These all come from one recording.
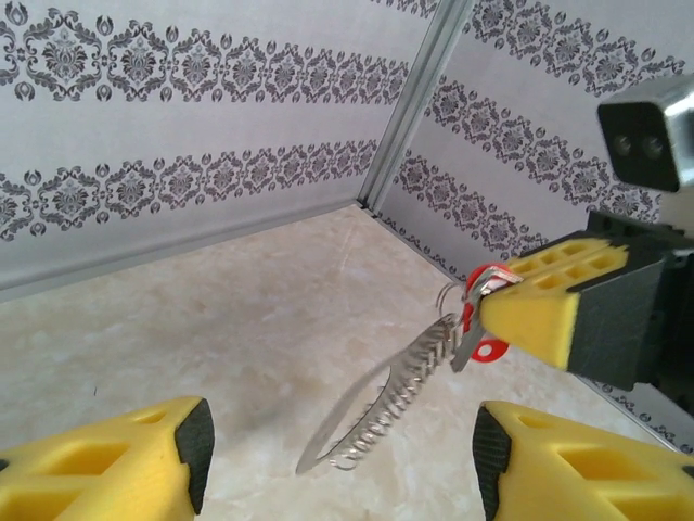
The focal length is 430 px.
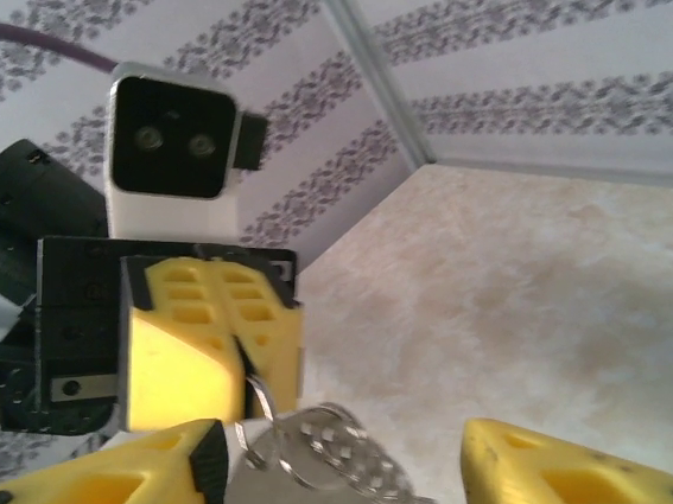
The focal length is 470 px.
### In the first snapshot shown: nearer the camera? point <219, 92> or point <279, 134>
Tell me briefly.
Point <219, 92>, by the look of it.

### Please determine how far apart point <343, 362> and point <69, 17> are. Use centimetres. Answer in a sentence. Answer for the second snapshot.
They're about 56.4 cm apart.

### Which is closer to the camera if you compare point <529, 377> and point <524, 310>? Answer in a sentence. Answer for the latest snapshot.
I'd say point <529, 377>.

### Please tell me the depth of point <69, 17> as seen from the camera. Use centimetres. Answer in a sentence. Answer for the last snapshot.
That's 61.1 cm.

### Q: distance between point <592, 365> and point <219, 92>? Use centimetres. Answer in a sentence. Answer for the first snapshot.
It comes to 43.2 cm.

